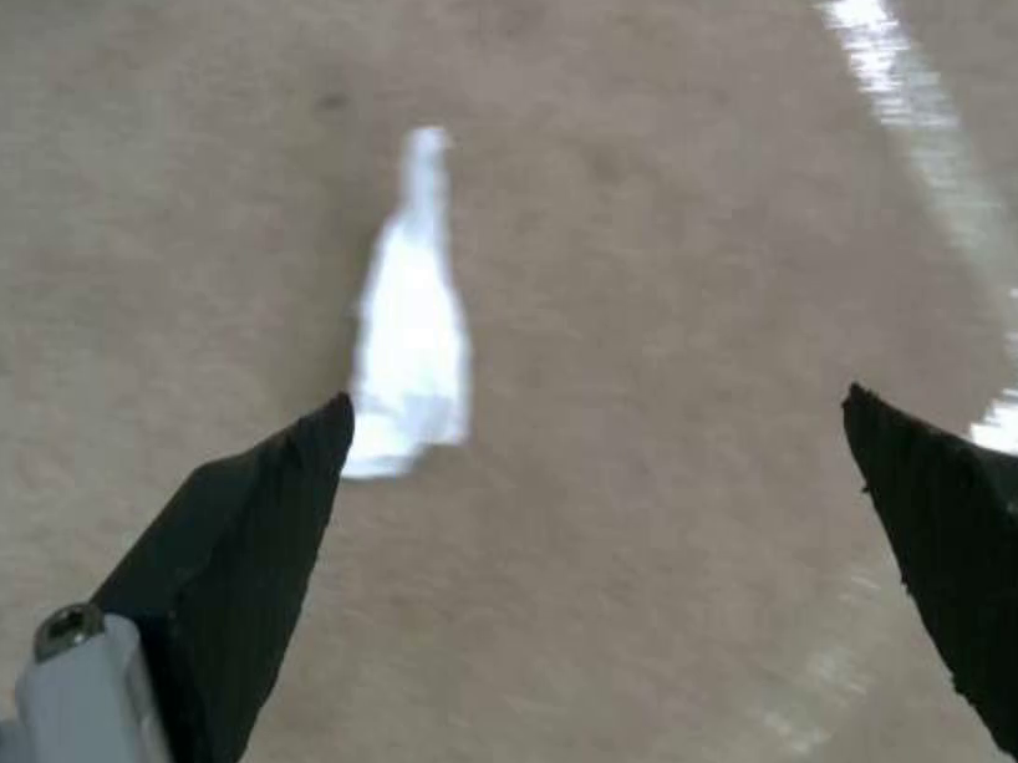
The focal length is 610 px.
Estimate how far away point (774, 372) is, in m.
0.351
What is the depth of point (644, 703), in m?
0.324
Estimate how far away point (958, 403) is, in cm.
36.4
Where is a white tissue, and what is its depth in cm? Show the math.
Location: (410, 382)
Edge pixels: (361, 300), (461, 309)
Size in pixels = √((461 − 361)² + (309 − 300)²) = 100 px
Physical size ≈ 5.3 cm
Distance from the camera = focal length × physical size ÷ size in pixels = 610 × 5.3 ÷ 100 = 32.3 cm
